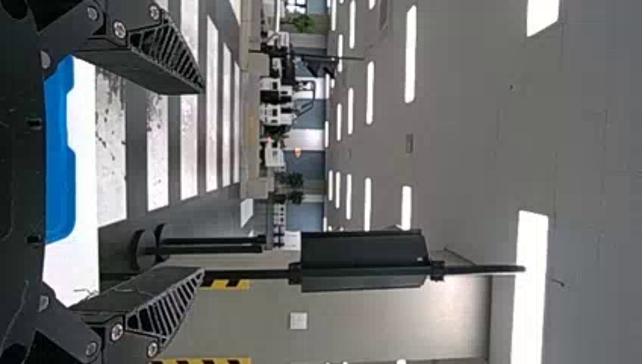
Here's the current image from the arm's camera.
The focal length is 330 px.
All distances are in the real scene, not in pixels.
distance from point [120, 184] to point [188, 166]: 133.0 cm.
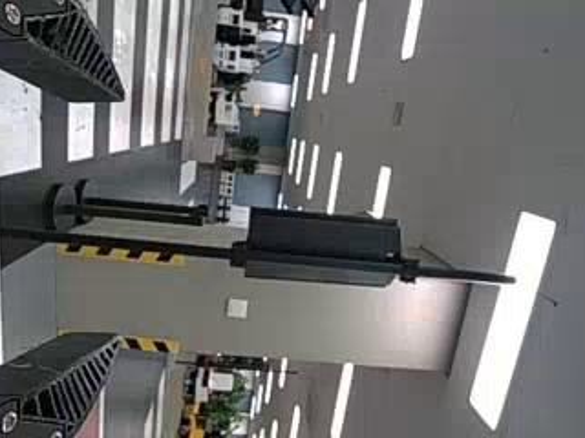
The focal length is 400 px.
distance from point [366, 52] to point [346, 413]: 497.8 cm.
